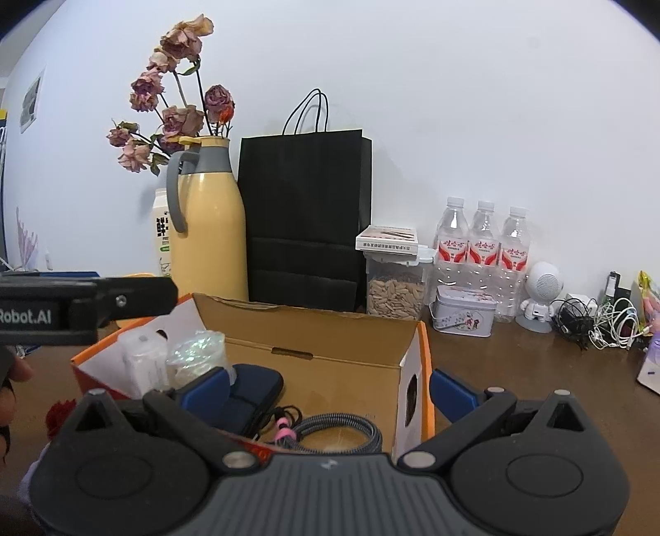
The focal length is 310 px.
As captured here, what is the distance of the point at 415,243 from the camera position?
448 millimetres

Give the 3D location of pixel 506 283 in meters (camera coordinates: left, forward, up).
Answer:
(-0.332, 0.514, 0.027)

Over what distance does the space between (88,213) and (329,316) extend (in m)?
1.096

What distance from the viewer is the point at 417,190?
563 mm

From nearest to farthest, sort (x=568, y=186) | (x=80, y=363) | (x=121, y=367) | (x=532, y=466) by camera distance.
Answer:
(x=532, y=466), (x=80, y=363), (x=121, y=367), (x=568, y=186)

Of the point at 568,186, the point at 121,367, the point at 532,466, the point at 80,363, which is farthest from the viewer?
the point at 568,186

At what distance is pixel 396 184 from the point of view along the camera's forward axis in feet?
1.874

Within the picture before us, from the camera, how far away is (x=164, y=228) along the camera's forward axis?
55.2 cm

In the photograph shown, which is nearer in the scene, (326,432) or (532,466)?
(532,466)

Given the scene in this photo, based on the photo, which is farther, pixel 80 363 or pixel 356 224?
pixel 356 224

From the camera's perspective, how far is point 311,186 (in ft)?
1.679

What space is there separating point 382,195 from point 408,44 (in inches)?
13.72

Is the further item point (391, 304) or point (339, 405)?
point (391, 304)

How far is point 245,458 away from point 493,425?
0.206 feet

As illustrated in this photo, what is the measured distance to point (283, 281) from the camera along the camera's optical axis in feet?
1.887

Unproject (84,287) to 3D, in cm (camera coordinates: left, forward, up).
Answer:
(8.9, 8.4, 0.3)

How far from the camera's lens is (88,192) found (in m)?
0.838

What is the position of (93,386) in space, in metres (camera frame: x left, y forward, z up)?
(0.215, 0.208, -0.081)

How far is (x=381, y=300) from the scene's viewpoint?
0.518 m

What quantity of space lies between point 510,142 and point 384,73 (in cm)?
28.8

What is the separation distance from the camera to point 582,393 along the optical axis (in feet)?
0.991

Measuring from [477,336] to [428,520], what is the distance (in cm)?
49.7

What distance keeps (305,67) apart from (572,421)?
726 millimetres
